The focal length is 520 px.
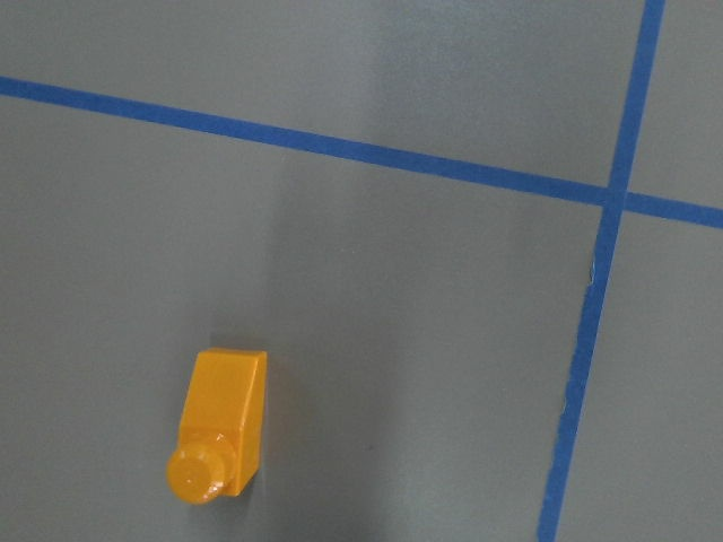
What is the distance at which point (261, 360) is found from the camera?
0.269 meters

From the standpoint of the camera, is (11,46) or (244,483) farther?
(11,46)

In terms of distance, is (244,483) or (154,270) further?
(154,270)

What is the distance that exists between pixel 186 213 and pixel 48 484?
169 mm

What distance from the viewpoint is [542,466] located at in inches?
10.76

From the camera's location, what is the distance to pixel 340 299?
279mm

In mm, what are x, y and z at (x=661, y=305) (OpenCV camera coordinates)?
(155, 19, 270)

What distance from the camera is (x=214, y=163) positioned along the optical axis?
11.12 inches

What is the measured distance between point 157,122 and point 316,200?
9.7 cm

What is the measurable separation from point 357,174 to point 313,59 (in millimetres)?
66

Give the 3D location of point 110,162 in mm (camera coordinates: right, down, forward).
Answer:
(-138, -59, 285)

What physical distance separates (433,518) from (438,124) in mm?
209

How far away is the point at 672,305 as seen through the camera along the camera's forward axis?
0.885 ft

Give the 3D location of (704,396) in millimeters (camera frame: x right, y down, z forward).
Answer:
(176, 66, 269)

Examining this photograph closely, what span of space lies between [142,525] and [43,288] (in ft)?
0.463

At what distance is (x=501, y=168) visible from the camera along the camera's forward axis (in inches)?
10.80

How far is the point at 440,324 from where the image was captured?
27.6 cm

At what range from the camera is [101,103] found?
28.5cm

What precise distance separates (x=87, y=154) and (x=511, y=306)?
9.58 inches

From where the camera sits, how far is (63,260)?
0.940 ft

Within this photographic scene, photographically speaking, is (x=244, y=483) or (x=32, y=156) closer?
(x=244, y=483)
